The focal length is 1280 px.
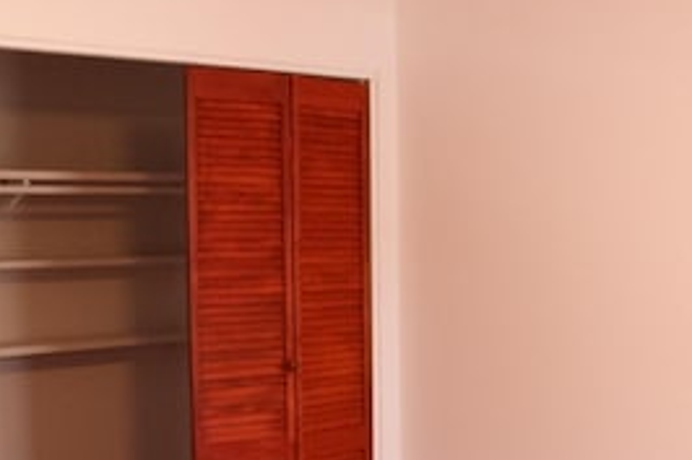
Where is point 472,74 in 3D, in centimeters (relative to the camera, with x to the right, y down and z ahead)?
(43, -52, 436)

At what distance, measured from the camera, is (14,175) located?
434cm

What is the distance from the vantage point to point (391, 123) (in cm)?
459

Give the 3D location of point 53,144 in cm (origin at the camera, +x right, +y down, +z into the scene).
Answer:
(-112, -32, 506)

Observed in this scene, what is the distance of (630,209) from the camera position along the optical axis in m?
3.90

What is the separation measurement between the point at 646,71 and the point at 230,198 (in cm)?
135

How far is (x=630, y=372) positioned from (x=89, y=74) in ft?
8.17

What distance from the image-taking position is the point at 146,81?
524 centimetres

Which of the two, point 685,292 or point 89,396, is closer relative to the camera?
point 685,292

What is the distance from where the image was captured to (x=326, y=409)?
4.37 metres

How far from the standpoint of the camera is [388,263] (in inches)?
180

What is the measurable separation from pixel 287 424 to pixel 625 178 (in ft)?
4.51

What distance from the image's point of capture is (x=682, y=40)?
149 inches

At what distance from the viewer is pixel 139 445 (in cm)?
529

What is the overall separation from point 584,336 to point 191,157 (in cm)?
135

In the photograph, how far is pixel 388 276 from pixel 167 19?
47.3 inches

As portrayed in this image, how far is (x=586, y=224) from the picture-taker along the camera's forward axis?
4014mm

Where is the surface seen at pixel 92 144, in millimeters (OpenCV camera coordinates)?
(-986, -327, 5151)

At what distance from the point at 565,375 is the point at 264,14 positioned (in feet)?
4.97

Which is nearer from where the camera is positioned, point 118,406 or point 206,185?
point 206,185
